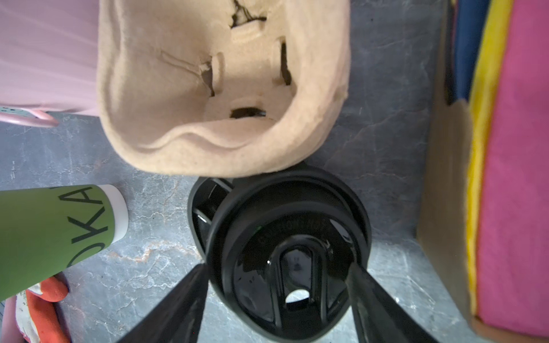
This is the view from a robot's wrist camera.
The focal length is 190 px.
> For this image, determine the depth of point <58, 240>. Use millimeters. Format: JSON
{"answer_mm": 155}
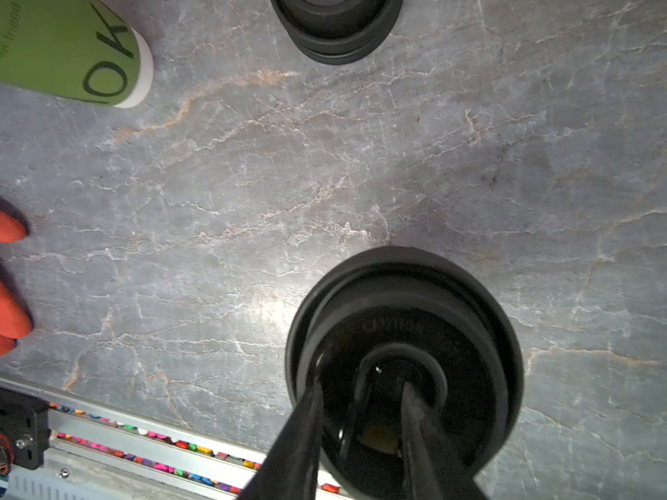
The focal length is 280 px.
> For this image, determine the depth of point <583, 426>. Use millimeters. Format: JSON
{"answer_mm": 189}
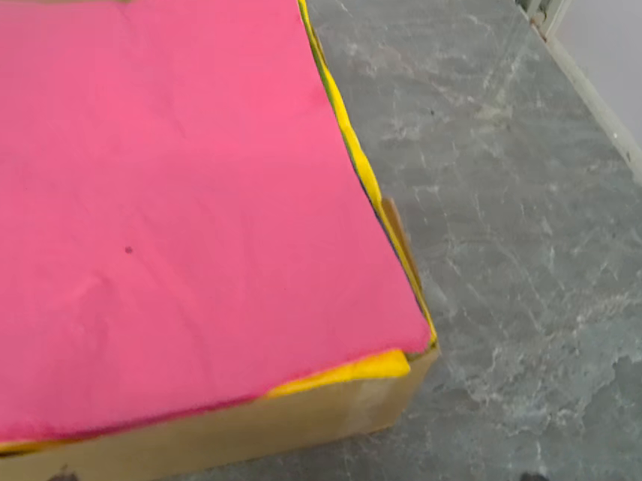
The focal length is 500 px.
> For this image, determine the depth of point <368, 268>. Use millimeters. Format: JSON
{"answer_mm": 163}
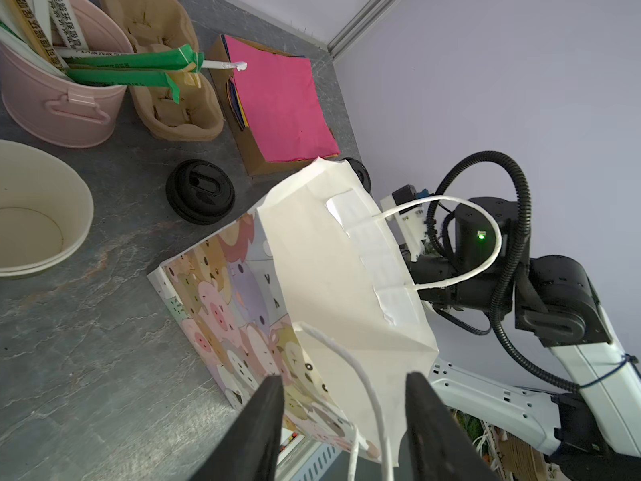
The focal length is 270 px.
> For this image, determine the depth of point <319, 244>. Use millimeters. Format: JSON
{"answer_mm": 260}
